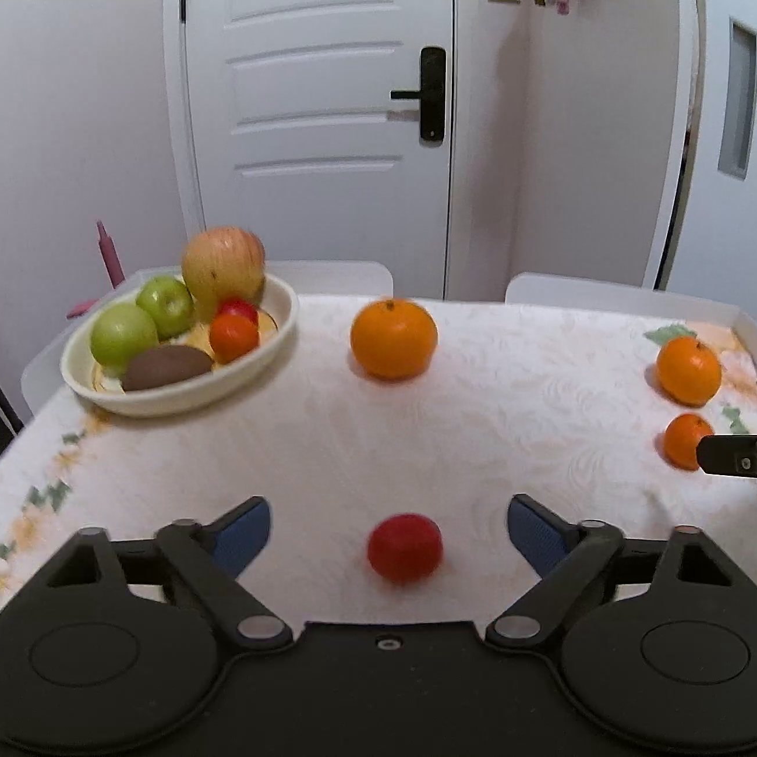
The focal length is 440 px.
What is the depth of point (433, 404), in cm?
28.4
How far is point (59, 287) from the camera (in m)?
0.718
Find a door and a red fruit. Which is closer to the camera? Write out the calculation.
Door: at (320, 140), depth ~ 104.5 cm
Red fruit: at (404, 548), depth ~ 17.5 cm
Depths: 17.5 < 104.5
Answer: red fruit
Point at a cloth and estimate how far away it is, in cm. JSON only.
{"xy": [483, 420], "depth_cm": 27.3}
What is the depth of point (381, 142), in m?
1.038
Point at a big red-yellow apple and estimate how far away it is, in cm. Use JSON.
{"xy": [224, 265], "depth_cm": 31.4}
